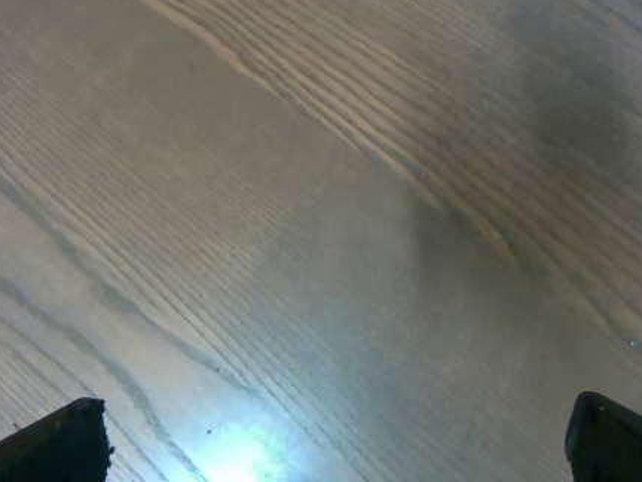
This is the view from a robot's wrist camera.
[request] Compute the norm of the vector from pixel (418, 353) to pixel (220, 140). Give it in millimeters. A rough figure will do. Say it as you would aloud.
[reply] two hundred seventeen millimetres
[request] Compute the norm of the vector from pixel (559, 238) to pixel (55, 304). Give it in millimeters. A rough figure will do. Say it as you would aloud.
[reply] three hundred seventy-one millimetres
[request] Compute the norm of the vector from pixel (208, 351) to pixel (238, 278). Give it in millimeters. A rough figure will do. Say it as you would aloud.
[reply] fifty-six millimetres
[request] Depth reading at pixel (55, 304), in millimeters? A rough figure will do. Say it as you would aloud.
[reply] three hundred sixty-four millimetres
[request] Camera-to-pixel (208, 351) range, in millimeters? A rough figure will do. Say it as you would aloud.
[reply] three hundred forty-three millimetres
